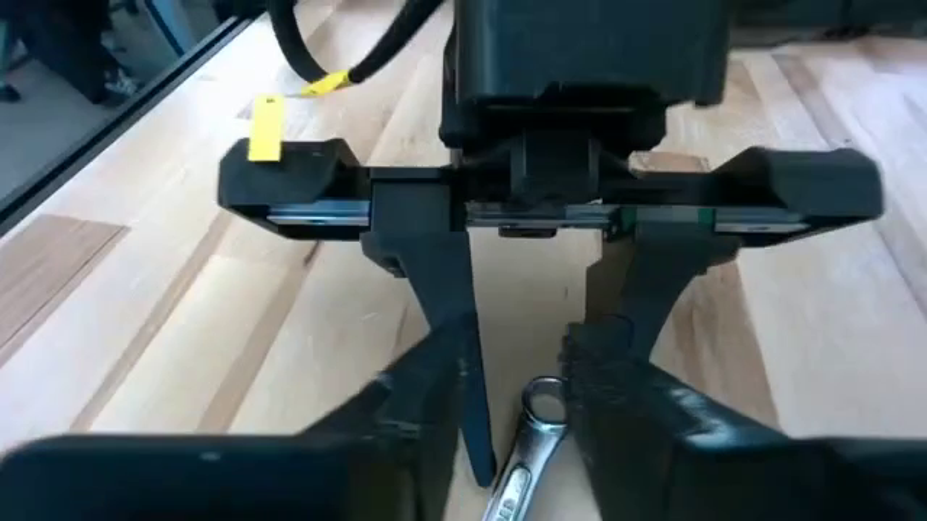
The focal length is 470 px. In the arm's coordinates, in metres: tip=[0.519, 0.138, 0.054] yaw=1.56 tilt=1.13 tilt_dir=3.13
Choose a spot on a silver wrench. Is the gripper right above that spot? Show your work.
Silver wrench: pixel (525, 433)
Going straight down, the gripper lands at: (500, 444)
Offset right in the picture ≈ 0.007 m
Offset up in the picture ≈ 0.002 m
Picture right, in the arm's axes = (cos(yaw), sin(yaw)) = (cos(1.56), sin(1.56)) = (0.011, 1.000)
Picture up, in the arm's axes = (-sin(yaw), cos(yaw)) = (-1.000, 0.011)
Move = offset right × picture right + offset up × picture up = 0.007 × (0.011, 1.000) + 0.002 × (-1.000, 0.011) = (-0.002, 0.007) m
Goal = tip + move = (0.519, 0.138) + (-0.002, 0.007) = (0.517, 0.145) m
Distance to move = √((-0.002)² + 0.007²) = 0.007 m
Lined up (within 0.02 m)? 0.007 < 0.02, so yes
